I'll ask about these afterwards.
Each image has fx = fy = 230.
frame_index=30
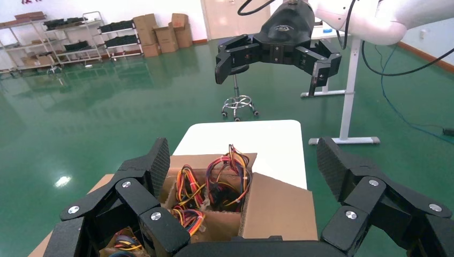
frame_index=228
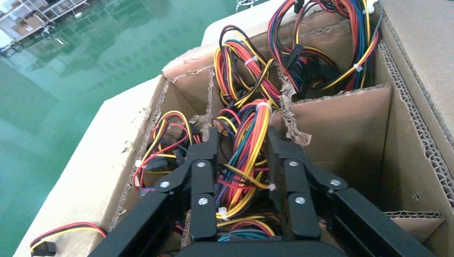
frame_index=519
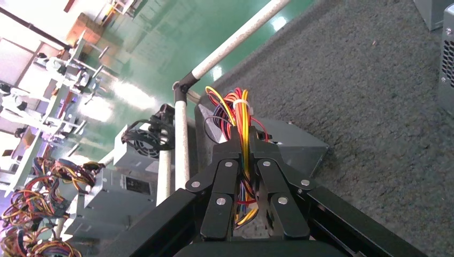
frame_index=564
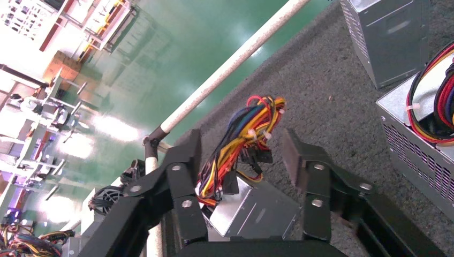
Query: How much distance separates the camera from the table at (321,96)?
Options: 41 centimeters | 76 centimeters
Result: 41 centimeters
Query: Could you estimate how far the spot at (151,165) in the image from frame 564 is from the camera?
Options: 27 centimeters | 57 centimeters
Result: 57 centimeters
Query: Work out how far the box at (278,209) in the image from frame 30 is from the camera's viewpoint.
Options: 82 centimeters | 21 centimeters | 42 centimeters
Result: 42 centimeters
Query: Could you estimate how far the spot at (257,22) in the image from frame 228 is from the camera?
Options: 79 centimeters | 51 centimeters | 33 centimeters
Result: 79 centimeters
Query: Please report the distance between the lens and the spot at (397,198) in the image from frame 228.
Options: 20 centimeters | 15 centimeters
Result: 20 centimeters
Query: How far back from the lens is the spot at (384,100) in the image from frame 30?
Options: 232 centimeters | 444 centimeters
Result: 232 centimeters
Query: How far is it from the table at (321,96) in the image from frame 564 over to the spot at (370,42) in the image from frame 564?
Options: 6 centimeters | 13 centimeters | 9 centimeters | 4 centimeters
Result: 13 centimeters
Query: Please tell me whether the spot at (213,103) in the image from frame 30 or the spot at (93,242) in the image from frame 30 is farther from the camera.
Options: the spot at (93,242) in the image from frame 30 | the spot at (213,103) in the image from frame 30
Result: the spot at (213,103) in the image from frame 30
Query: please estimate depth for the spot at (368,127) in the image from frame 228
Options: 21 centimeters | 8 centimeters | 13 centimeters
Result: 21 centimeters
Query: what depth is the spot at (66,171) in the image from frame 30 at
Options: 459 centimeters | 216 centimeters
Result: 216 centimeters
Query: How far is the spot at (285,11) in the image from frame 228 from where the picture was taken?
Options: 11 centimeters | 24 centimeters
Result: 24 centimeters
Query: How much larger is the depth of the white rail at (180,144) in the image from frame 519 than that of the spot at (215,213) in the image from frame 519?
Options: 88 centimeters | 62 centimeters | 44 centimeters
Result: 44 centimeters
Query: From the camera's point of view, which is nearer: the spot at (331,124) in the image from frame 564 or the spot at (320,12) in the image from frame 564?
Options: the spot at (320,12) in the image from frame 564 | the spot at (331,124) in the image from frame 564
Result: the spot at (331,124) in the image from frame 564
